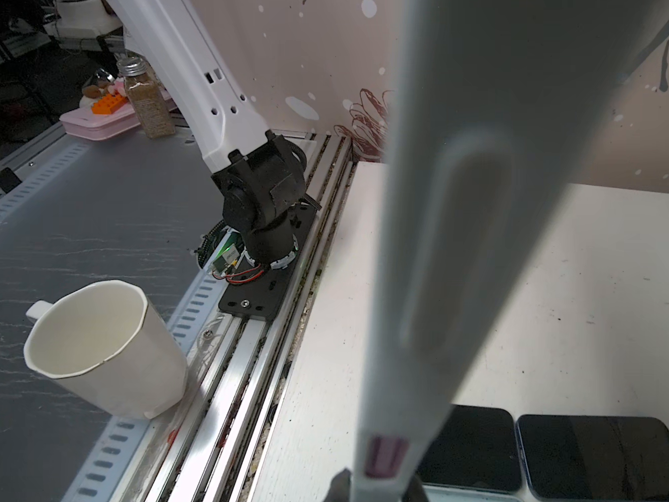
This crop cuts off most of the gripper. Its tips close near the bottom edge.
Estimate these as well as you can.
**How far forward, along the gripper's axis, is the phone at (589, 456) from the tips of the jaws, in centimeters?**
15.6cm

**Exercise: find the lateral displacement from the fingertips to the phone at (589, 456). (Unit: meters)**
right 0.199m

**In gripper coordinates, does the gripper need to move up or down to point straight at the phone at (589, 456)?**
down

